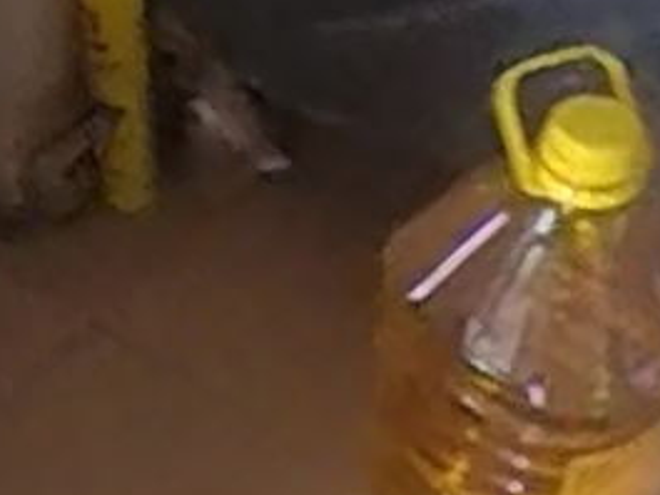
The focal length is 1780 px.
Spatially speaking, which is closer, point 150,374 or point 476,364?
point 476,364

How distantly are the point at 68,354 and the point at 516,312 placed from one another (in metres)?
0.490

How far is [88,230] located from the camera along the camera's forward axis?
69.00 inches

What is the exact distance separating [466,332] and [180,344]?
1.509ft

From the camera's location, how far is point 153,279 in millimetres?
1763

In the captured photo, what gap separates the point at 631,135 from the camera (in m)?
1.300

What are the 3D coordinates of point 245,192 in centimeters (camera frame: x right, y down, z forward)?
(-8.1, -5.3, 171.4)

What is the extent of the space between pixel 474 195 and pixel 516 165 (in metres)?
0.051

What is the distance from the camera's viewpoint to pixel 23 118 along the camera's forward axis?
1760 mm

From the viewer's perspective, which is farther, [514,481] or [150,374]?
[150,374]

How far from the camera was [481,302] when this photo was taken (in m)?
1.390

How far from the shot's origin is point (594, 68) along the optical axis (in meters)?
1.343

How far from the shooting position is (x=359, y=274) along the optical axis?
5.649 feet

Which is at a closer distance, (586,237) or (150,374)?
(586,237)

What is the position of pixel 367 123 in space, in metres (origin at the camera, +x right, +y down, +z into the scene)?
(0.034, -0.113, 1.625)

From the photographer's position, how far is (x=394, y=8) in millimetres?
1538

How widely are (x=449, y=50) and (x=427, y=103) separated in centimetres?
5.9

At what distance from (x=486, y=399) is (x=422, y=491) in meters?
0.139

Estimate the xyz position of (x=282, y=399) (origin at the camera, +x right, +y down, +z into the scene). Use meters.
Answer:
(-0.045, 0.141, 1.677)

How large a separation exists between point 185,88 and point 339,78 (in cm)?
15.4

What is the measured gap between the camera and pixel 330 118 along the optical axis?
5.372 ft
